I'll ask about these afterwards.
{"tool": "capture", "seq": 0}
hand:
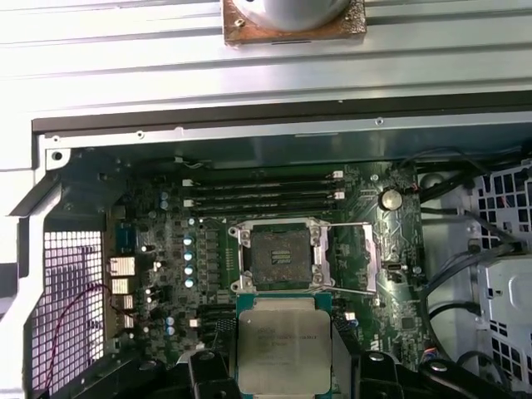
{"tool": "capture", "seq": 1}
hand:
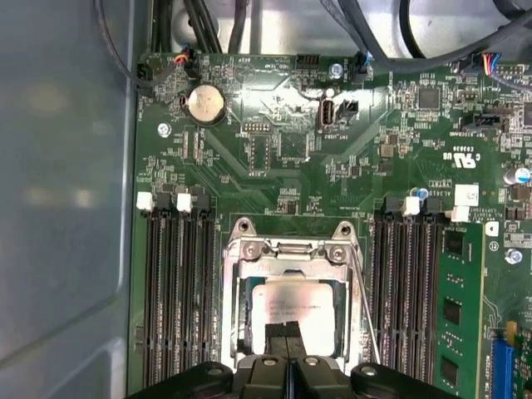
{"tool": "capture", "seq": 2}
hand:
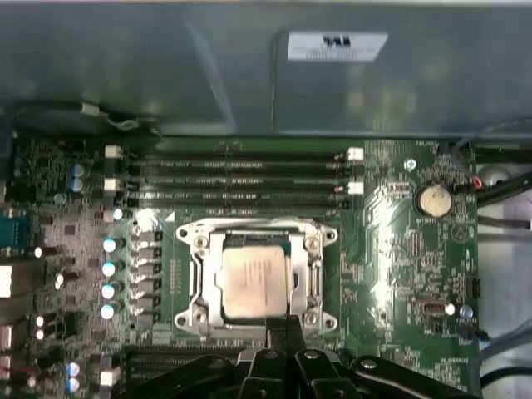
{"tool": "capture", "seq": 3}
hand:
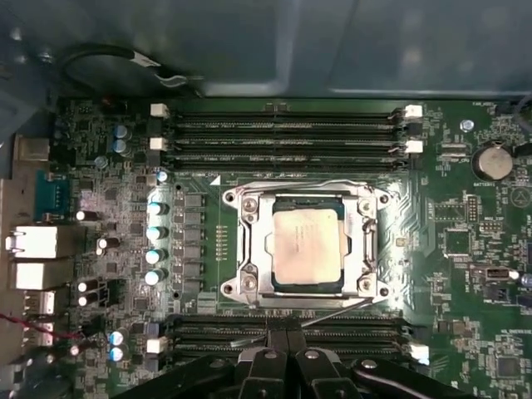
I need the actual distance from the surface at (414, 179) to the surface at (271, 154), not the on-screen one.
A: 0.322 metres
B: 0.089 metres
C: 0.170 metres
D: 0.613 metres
B
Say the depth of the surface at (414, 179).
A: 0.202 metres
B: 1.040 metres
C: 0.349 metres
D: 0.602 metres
A
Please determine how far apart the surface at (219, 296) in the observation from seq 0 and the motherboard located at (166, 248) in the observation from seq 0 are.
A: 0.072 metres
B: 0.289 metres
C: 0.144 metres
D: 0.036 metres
A
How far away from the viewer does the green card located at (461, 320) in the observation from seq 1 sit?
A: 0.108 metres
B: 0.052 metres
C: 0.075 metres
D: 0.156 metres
D
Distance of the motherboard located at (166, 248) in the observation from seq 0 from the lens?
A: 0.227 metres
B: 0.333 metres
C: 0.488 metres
B
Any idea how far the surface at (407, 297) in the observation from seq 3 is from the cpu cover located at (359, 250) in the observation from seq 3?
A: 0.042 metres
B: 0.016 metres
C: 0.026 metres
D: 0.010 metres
A
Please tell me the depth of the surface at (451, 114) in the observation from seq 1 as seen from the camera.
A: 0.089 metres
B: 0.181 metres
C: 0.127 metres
B
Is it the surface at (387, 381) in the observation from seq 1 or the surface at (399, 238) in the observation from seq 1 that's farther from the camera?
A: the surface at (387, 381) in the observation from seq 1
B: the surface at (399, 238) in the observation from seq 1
B
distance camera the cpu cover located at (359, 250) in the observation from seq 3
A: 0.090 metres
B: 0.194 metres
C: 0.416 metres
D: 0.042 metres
B
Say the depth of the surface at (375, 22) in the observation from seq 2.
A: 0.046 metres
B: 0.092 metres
B
